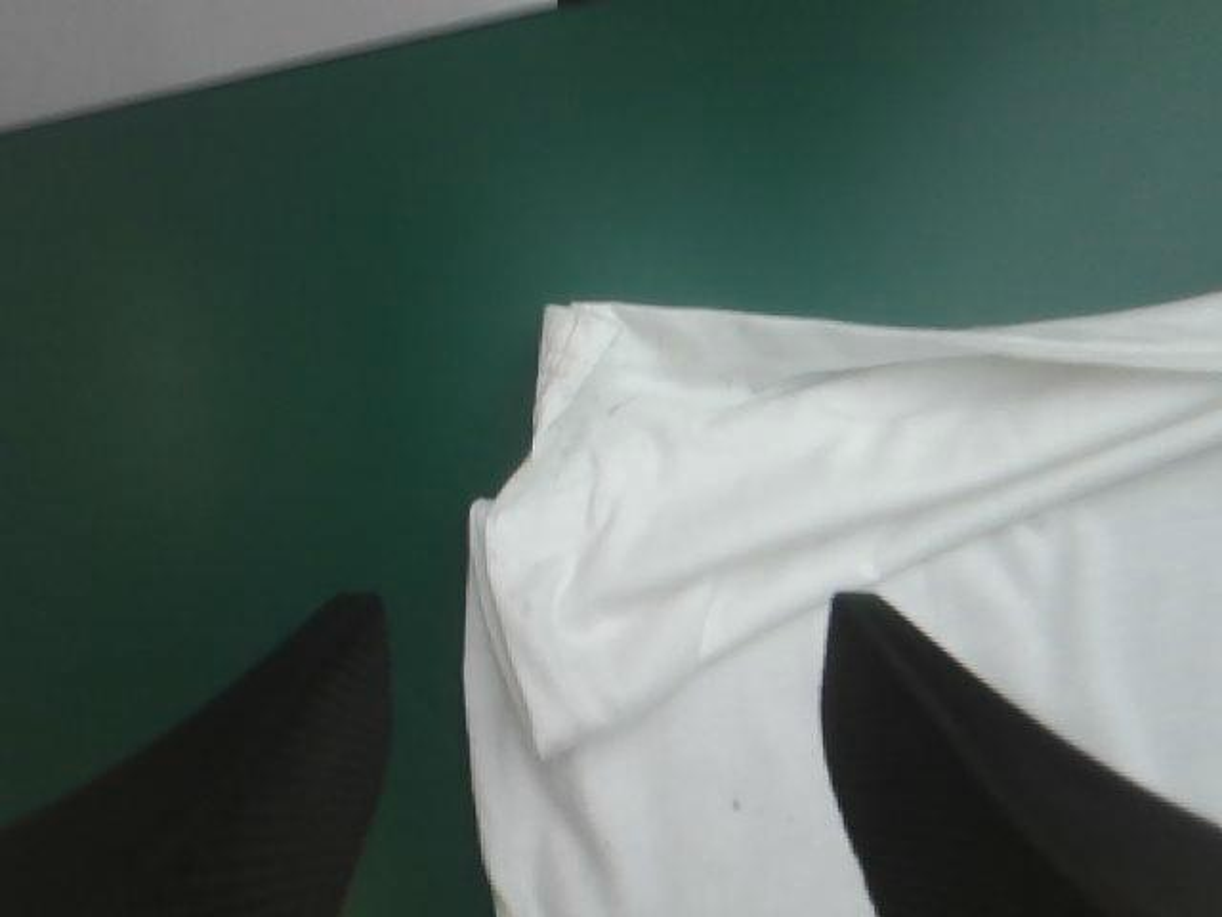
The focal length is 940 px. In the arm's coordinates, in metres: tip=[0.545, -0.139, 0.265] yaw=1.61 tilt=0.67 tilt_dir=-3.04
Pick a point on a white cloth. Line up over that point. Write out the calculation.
White cloth: at (732, 469)
Spot straight below the gripper: (643, 687)
Gap right in the image ≈ 0.032 m
Gap up in the image ≈ 0.068 m
Image right, in the arm's axes = (cos(yaw), sin(yaw)) = (cos(1.61), sin(1.61)) = (-0.039, 0.999)
Image up, in the arm's axes = (-sin(yaw), cos(yaw)) = (-0.999, -0.039)
Move = gap right · image right + gap up · image up = 0.032 · (-0.039, 0.999) + 0.068 · (-0.999, -0.039) = (-0.069, 0.029) m
Goal = tip + move = (0.545, -0.139) + (-0.069, 0.029) = (0.476, -0.110) m
Length of the move = √((-0.069)² + 0.029²) = 0.075 m
Already lined up (within 0.02 m)? 0.075 ≥ 0.02, so no
